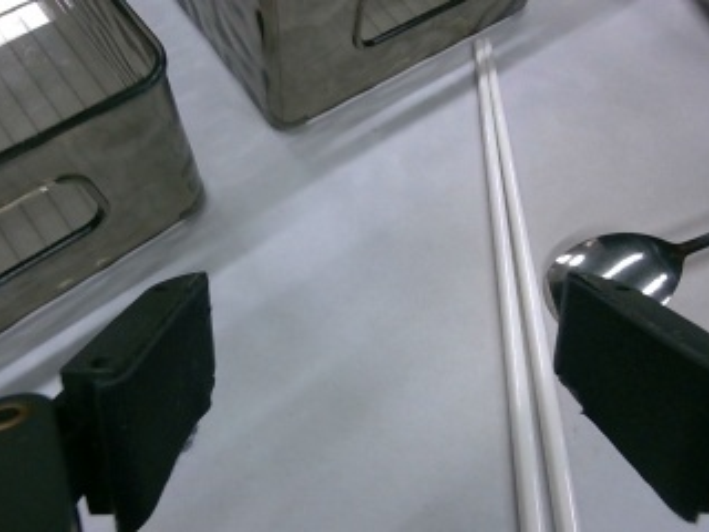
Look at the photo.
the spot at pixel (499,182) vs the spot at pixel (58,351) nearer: the spot at pixel (58,351)
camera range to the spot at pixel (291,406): 16.9 cm
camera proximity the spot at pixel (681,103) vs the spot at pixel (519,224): the spot at pixel (519,224)
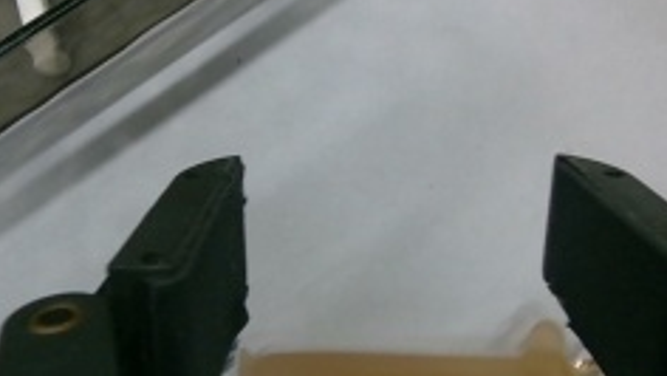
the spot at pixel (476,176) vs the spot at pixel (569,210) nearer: the spot at pixel (569,210)
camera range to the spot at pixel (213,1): 17.8 cm
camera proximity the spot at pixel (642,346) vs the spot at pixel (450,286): the spot at pixel (642,346)
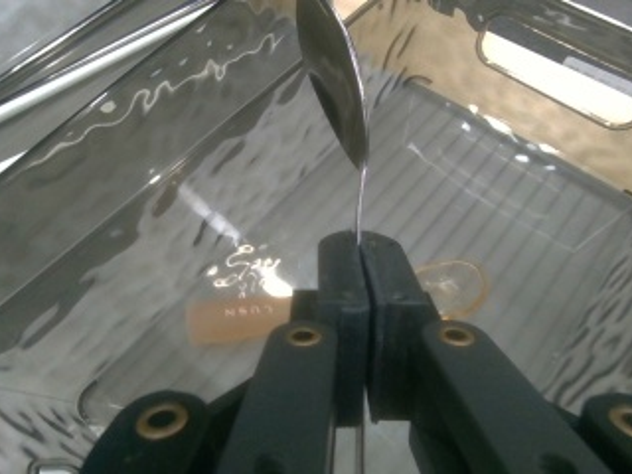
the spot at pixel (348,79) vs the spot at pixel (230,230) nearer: the spot at pixel (348,79)
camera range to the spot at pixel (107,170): 18.1 cm
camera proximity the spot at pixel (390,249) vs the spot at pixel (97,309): the spot at pixel (390,249)
